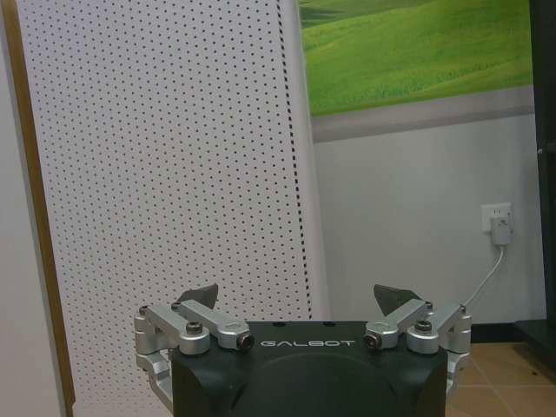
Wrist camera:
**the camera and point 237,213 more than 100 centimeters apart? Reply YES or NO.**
NO

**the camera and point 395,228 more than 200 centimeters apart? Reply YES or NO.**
NO

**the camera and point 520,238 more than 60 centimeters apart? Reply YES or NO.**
YES

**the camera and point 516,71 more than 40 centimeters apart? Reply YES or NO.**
YES

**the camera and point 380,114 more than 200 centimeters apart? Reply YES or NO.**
NO

